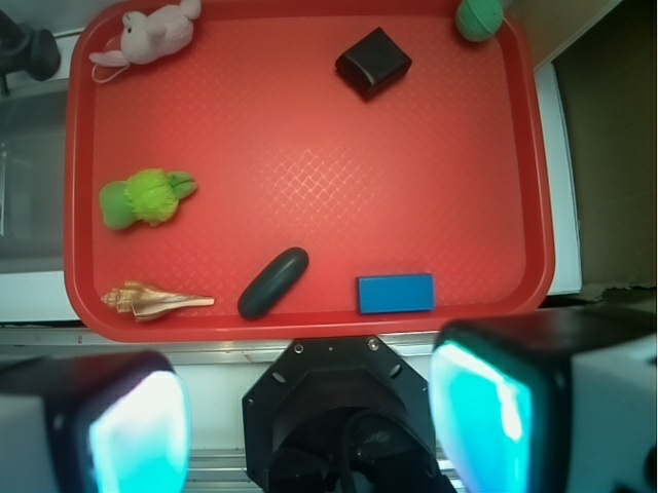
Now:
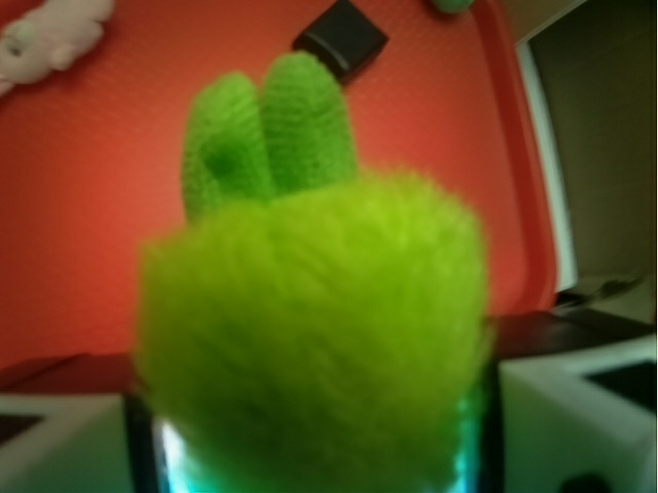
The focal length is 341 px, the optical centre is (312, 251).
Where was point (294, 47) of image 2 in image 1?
[335, 65]
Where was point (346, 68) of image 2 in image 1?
[373, 83]
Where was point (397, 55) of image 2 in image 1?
[423, 75]
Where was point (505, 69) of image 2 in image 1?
[522, 90]
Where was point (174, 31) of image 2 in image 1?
[252, 50]
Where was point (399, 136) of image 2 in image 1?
[416, 138]
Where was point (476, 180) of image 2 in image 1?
[483, 182]
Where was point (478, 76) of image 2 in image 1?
[497, 95]
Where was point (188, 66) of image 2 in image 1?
[259, 75]
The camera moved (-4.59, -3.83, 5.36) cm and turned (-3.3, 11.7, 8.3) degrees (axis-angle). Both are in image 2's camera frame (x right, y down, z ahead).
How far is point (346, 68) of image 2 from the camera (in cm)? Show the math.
Match in image 1: (373, 83)
Lens distortion: small
Corrected for the turn = (373, 83) rotated by (3.3, -11.7, -8.3) degrees = (277, 57)
Disparity in x = 277 - 346 = -69 px
Pixels from centre = 277 - 312 = -35 px
Depth = (focal length · move right - pixels from centre · move ahead) / disparity = (341 · (-4.59) - (-35) · 5.36) / (-69) = (-1565.19 - (-187.6)) / (-69) = -1377.59 / (-69) = 20.0 cm
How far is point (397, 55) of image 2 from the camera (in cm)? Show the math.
Match in image 1: (423, 75)
Lens distortion: small
Corrected for the turn = (423, 75) rotated by (3.3, -11.7, -8.3) degrees = (325, 47)
Disparity in x = 325 - 397 = -72 px
Pixels from centre = 325 - 312 = 13 px
Depth = (focal length · move right - pixels from centre · move ahead) / disparity = (341 · (-4.59) - 13 · 5.36) / (-72) = (-1565.19 - 69.68) / (-72) = -1634.87 / (-72) = 22.7 cm
